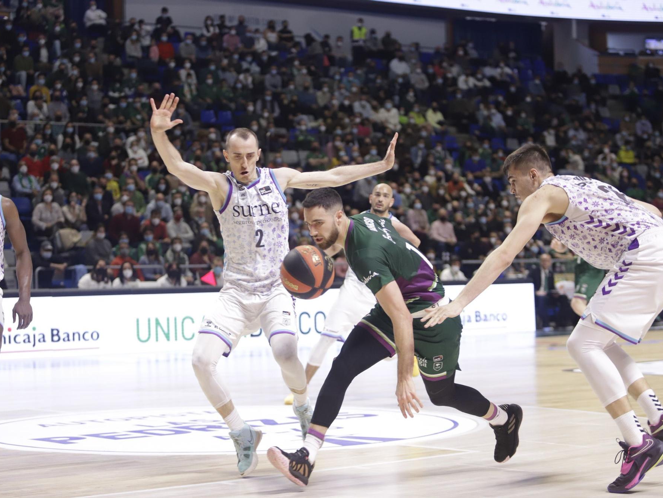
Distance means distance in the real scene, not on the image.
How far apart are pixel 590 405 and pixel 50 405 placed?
5.13 m

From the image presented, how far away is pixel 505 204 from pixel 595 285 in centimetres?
1120

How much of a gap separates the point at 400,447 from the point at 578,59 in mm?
27573

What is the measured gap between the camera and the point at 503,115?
26891 mm

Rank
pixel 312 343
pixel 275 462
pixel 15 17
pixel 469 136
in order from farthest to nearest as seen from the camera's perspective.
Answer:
1. pixel 469 136
2. pixel 15 17
3. pixel 312 343
4. pixel 275 462

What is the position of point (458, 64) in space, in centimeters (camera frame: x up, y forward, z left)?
(578, 2828, -397)

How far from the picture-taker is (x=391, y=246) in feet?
16.8

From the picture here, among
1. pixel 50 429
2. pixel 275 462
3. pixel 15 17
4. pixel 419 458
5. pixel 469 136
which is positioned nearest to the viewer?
pixel 275 462

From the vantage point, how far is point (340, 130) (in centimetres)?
2304

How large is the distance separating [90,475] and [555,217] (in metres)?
3.10

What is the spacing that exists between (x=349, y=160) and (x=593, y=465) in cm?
1645

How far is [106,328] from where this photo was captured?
561 inches

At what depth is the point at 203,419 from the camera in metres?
7.66

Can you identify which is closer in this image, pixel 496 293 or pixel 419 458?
pixel 419 458

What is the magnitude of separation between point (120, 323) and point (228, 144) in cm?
905

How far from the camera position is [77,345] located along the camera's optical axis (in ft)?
45.8

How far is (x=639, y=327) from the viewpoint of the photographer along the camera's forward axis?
4.91m

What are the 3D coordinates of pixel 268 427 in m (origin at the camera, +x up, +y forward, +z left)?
(-1.41, 7.13, 0.50)

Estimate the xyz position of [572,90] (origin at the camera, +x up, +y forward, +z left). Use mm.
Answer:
(5098, 29157, -7777)

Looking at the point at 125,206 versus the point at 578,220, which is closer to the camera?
the point at 578,220

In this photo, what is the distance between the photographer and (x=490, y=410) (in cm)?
549

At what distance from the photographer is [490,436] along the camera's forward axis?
21.7 ft

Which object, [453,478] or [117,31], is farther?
[117,31]
